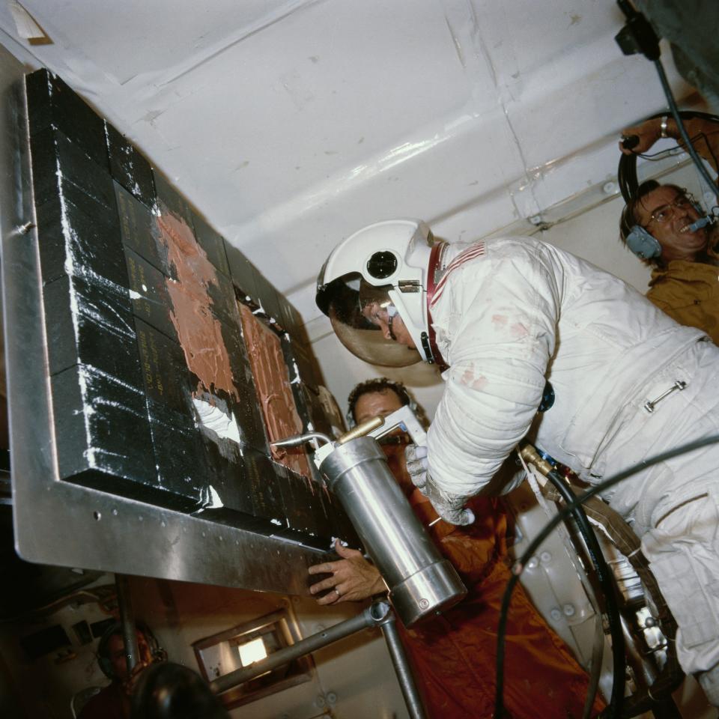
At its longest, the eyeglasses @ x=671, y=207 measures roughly 0.14 m.
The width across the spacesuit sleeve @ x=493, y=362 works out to 0.17 m.
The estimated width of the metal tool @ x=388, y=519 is 0.11 m.
